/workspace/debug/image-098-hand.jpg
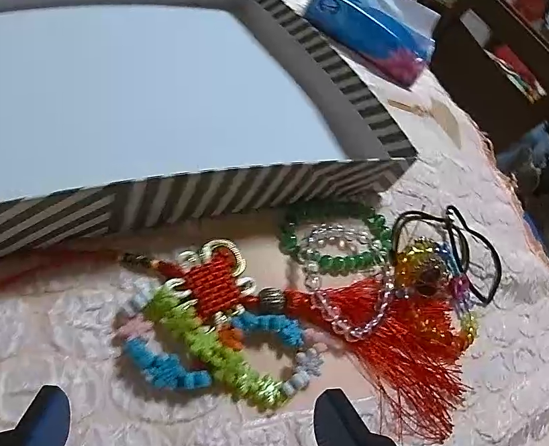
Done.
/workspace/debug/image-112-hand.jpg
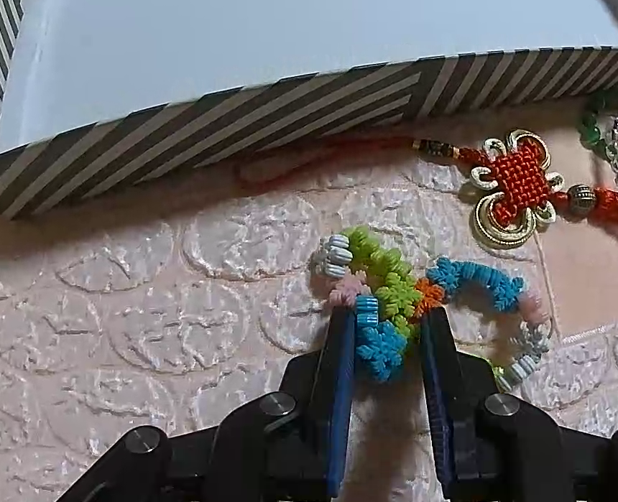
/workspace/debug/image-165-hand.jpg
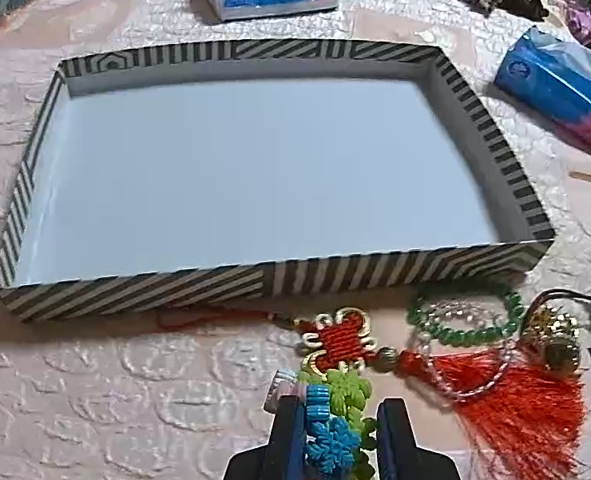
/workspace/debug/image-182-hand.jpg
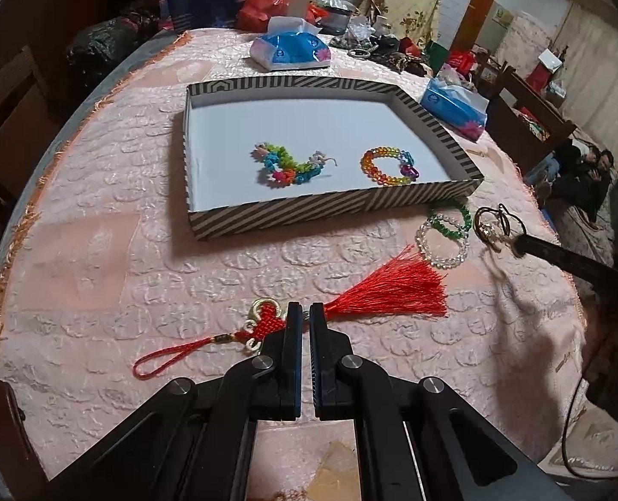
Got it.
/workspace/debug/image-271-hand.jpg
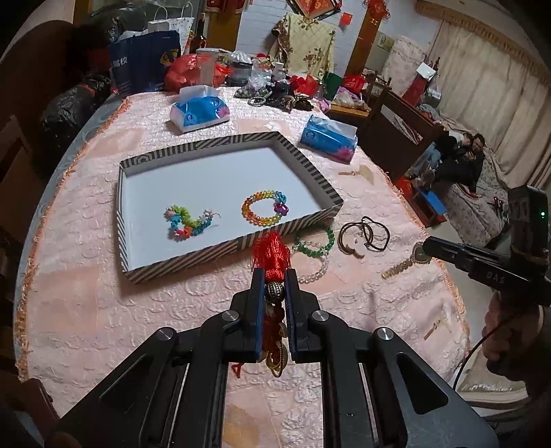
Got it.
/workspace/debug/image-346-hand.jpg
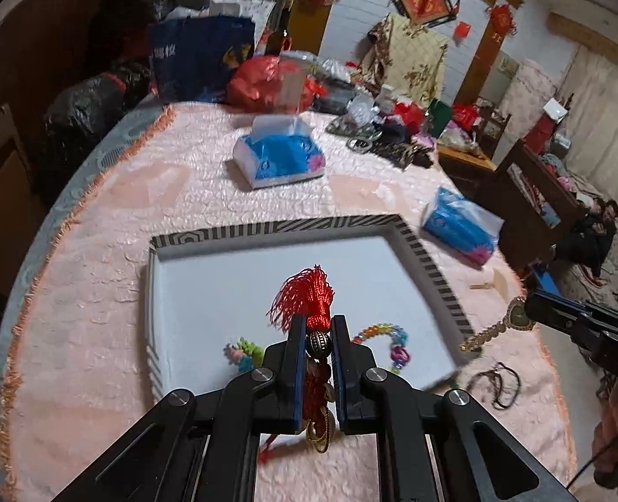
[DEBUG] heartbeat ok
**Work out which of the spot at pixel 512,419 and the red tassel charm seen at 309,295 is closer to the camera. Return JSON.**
{"answer": "red tassel charm seen at 309,295"}

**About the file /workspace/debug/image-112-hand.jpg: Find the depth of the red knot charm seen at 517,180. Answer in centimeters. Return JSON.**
{"answer_cm": 14.3}

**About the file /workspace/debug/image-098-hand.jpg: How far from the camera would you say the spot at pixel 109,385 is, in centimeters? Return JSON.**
{"answer_cm": 13.1}

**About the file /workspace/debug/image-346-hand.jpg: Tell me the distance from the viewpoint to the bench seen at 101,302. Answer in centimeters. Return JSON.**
{"answer_cm": 23.0}

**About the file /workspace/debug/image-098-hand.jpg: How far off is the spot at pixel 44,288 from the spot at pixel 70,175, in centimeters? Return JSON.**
{"answer_cm": 5.8}

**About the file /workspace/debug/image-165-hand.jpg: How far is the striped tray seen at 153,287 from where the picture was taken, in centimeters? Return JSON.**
{"answer_cm": 24.3}

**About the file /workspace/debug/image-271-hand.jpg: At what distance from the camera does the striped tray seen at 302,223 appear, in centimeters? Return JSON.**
{"answer_cm": 30.2}

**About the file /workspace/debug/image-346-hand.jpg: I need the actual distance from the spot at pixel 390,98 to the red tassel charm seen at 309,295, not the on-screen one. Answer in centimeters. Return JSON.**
{"answer_cm": 82.7}

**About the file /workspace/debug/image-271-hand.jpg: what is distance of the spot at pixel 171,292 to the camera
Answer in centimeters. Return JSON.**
{"answer_cm": 22.7}

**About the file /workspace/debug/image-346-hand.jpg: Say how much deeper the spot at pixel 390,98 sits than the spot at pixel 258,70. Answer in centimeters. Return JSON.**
{"answer_cm": 19.3}

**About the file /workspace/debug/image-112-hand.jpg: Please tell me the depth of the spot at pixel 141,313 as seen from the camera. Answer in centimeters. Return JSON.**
{"answer_cm": 12.7}

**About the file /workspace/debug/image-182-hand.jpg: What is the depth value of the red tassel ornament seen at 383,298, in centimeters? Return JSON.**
{"answer_cm": 20.4}

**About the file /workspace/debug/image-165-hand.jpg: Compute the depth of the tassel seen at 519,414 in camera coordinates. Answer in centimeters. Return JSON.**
{"answer_cm": 24.0}

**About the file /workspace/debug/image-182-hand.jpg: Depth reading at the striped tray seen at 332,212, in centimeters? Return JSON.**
{"answer_cm": 22.8}

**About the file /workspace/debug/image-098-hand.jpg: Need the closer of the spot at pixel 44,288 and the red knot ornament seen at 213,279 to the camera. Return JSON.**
{"answer": "spot at pixel 44,288"}

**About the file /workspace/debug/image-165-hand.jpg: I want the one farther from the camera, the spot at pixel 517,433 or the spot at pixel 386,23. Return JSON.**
{"answer": "spot at pixel 386,23"}

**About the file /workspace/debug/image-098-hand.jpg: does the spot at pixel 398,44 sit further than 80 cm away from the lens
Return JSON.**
{"answer": false}

